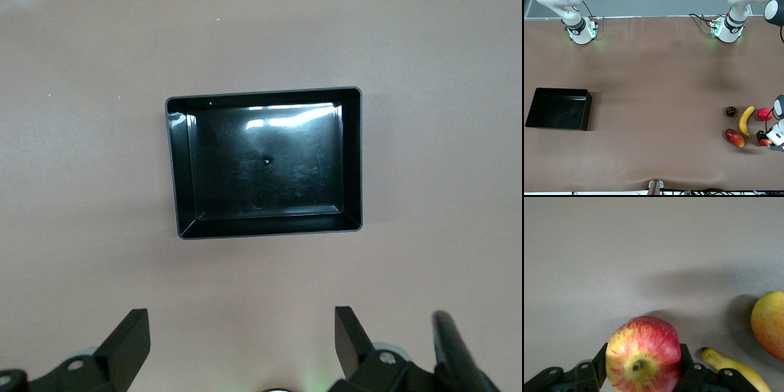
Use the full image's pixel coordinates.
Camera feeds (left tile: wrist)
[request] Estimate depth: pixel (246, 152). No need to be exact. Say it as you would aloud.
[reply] Sixty-three centimetres
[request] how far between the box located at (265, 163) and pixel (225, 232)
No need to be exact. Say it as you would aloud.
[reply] Sixteen centimetres
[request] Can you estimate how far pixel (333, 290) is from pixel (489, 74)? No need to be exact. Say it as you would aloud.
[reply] Fifty-two centimetres
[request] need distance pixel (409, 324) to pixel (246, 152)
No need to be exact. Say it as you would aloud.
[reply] Fifty-one centimetres
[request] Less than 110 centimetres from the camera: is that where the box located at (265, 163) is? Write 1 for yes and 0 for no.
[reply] 1
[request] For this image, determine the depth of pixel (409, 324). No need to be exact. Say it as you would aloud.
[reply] Sixty-eight centimetres
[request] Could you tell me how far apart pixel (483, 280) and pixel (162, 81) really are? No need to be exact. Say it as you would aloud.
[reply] Seventy-seven centimetres
